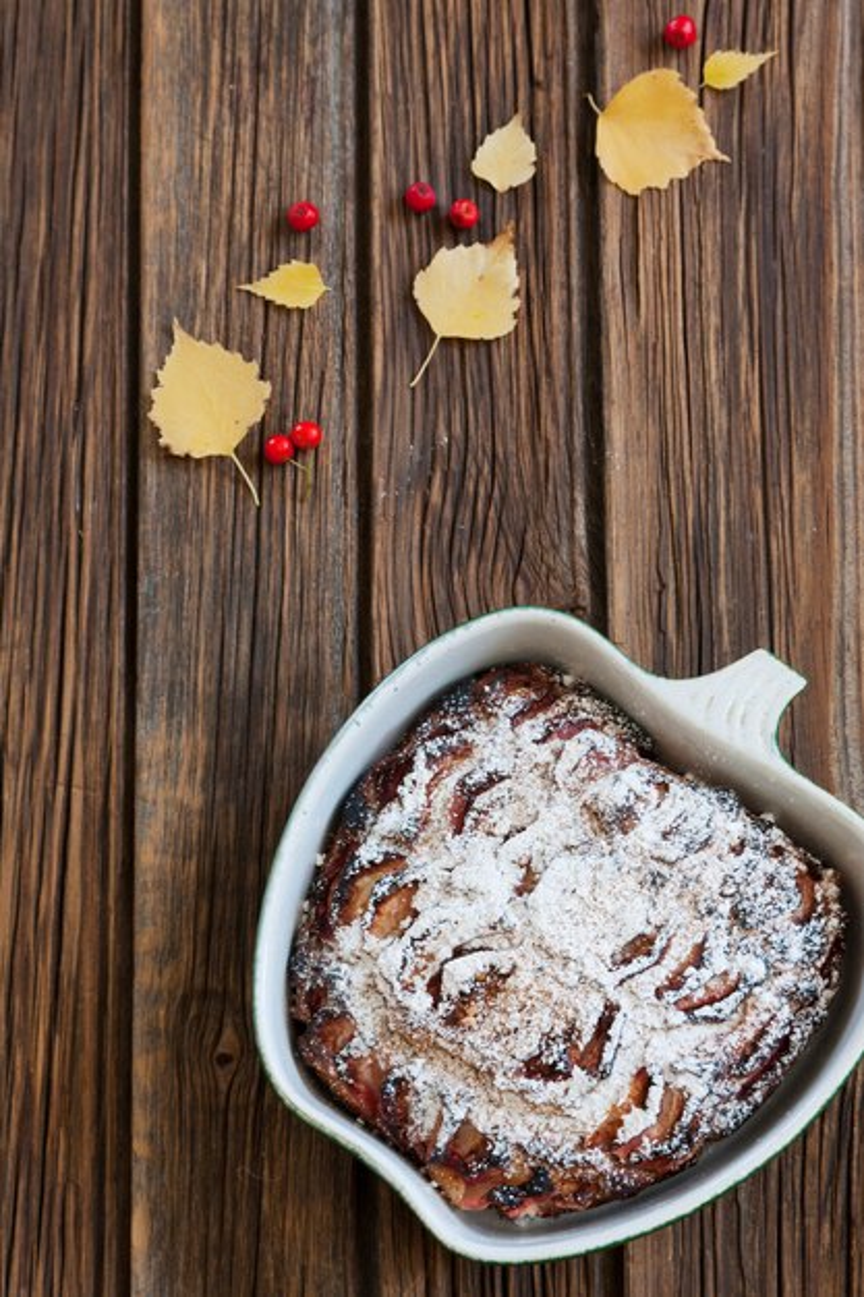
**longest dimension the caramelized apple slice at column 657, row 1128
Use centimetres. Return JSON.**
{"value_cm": 2.7}

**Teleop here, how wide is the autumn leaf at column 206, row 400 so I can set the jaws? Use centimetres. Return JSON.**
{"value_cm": 4.1}

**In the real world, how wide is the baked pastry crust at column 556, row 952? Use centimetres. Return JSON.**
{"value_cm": 15.4}

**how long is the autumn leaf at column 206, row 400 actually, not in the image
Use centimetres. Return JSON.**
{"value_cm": 6.7}

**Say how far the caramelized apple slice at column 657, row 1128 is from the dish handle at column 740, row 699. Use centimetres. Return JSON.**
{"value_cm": 13.0}

